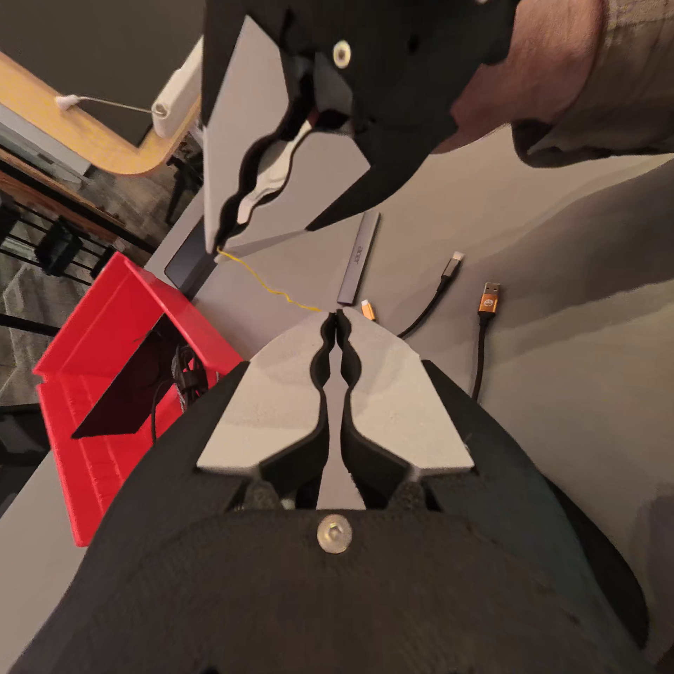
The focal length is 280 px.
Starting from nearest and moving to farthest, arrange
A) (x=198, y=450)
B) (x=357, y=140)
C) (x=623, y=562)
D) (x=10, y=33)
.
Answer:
1. (x=198, y=450)
2. (x=357, y=140)
3. (x=623, y=562)
4. (x=10, y=33)

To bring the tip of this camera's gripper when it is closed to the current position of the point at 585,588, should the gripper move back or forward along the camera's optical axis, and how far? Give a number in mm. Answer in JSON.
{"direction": "back", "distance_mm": 96}

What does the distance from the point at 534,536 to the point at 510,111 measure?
184 mm

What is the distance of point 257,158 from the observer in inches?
5.14

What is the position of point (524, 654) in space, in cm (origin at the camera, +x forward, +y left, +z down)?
(3.7, -2.5, 4.2)

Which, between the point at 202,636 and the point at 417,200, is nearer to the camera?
the point at 202,636

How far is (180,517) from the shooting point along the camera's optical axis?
0.055 m

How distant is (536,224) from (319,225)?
9.63 inches

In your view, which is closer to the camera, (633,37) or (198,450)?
(198,450)

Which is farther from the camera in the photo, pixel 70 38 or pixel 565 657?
pixel 70 38

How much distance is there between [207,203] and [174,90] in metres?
0.231

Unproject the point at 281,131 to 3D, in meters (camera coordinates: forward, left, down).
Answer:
(0.115, 0.023, -0.083)

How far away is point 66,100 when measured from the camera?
0.259 metres

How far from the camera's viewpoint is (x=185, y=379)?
0.337 metres

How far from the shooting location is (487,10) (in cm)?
8.2

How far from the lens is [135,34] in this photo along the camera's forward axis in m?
0.270

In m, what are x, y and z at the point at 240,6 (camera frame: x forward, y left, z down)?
(0.093, 0.032, -0.109)

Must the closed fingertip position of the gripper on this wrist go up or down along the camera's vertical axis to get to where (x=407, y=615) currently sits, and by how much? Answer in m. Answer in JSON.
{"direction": "down", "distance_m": 0.051}

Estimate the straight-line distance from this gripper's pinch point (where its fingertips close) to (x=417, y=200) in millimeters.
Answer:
258

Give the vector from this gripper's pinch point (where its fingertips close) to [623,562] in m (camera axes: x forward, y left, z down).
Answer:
(0.033, -0.178, 0.151)

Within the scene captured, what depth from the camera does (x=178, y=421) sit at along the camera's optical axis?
0.073m

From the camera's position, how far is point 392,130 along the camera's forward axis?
10.6 cm

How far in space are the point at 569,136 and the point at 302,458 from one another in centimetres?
22.9

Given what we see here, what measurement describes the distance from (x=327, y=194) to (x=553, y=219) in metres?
0.252

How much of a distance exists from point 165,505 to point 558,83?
0.745 ft

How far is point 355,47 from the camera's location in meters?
0.092

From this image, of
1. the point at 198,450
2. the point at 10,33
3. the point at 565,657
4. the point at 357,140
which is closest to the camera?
the point at 565,657
